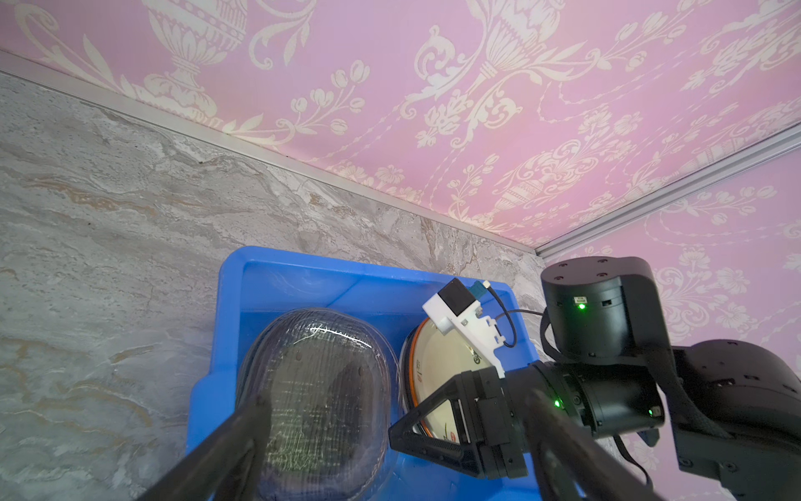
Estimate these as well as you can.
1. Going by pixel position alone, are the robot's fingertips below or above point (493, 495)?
above
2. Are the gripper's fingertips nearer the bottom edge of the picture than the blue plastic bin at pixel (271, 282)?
yes
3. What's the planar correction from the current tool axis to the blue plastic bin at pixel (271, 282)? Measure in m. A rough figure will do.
left 0.10 / down 0.04
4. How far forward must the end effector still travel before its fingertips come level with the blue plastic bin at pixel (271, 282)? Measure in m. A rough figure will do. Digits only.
0.13
